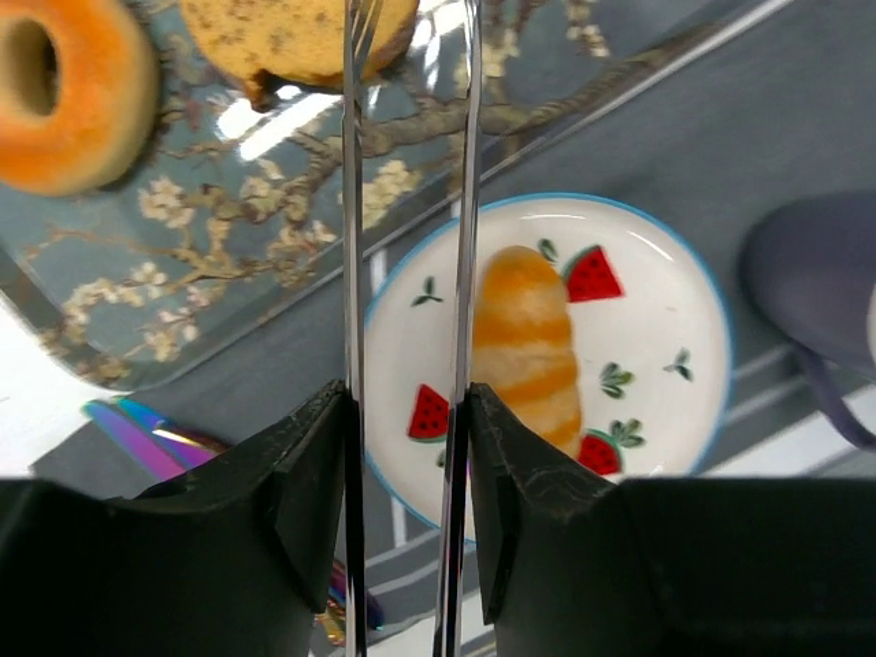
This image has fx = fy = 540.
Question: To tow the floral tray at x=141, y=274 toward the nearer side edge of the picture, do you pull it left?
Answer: yes

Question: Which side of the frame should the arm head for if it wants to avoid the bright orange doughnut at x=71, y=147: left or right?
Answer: right

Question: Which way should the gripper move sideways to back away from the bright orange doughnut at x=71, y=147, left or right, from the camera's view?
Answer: right

